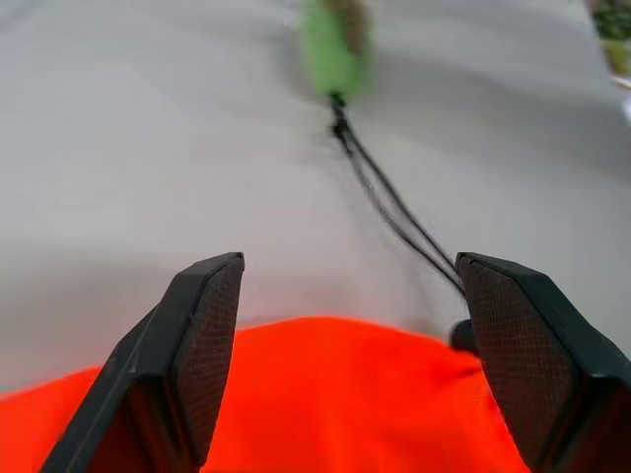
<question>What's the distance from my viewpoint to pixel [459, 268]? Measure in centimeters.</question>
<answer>around 10.3 cm</answer>
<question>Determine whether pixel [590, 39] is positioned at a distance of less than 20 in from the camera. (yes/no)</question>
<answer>yes</answer>
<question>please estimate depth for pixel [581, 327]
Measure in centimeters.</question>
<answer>around 6.4 cm</answer>
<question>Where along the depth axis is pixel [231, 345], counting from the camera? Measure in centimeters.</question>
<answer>around 9.1 cm</answer>
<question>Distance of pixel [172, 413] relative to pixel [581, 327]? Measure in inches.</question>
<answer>around 2.7 in</answer>
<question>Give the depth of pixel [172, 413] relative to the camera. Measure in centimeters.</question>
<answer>around 6.0 cm</answer>
